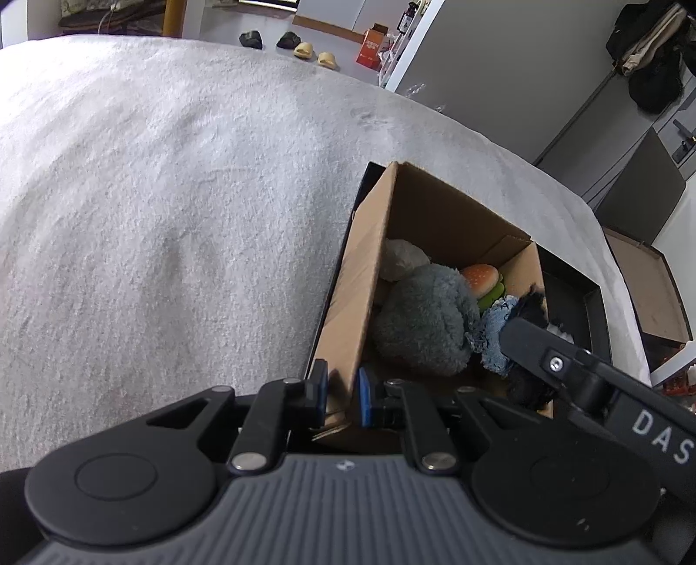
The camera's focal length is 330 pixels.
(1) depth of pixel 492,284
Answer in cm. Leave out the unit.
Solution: 25.5
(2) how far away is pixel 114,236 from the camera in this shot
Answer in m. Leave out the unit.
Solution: 0.222
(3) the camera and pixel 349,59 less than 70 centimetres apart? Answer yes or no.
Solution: No
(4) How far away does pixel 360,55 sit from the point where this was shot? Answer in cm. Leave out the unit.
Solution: 158.3
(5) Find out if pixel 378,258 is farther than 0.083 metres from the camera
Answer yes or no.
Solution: Yes
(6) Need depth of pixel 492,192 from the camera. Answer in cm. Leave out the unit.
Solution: 46.6
